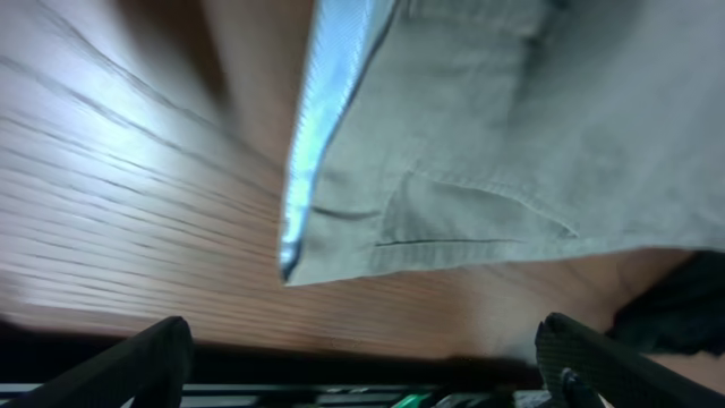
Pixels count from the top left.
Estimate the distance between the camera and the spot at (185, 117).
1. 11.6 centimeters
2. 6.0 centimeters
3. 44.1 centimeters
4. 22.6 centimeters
1. 11.6 centimeters
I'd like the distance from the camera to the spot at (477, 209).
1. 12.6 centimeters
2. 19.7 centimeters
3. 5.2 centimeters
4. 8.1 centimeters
2. 19.7 centimeters
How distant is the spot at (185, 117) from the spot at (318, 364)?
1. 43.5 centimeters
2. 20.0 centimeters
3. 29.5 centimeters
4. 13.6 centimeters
2. 20.0 centimeters
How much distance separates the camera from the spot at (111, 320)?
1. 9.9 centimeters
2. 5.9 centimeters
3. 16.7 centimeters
3. 16.7 centimeters
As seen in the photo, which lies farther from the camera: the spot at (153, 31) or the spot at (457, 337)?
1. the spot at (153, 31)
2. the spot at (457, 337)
2. the spot at (457, 337)
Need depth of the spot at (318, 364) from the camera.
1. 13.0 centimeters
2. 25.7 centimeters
2. 25.7 centimeters
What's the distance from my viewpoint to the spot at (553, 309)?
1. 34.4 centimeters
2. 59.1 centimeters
1. 34.4 centimeters
